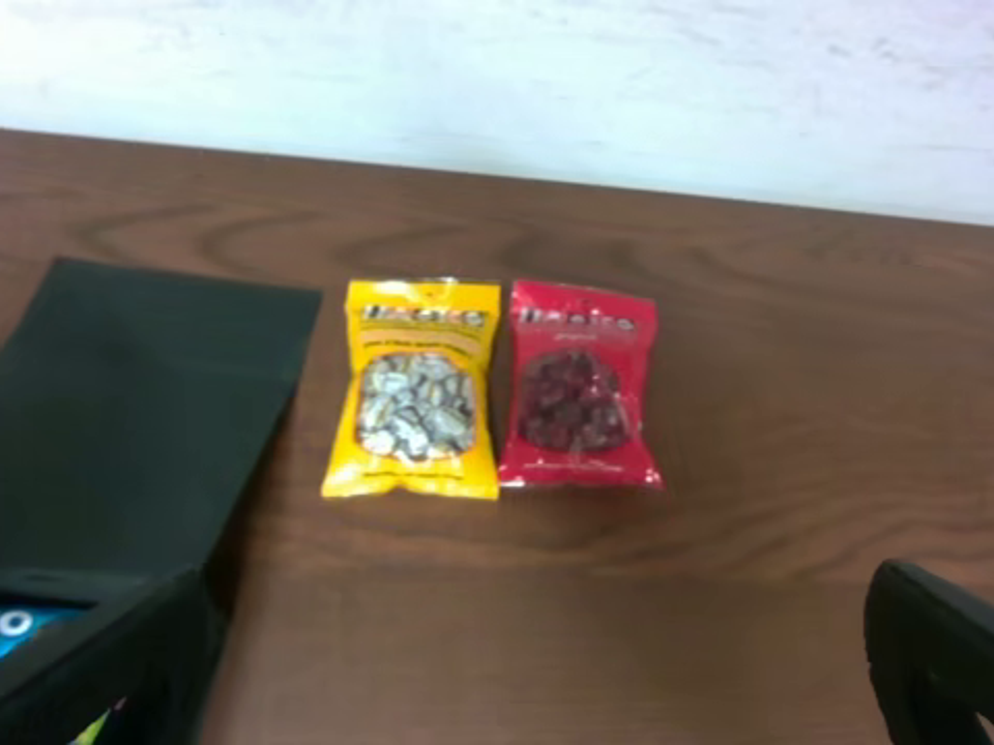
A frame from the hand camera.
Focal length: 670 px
Prompt: the yellow pack at (413,445) or the red pack at (582,328) closer to fingers
Response: The yellow pack

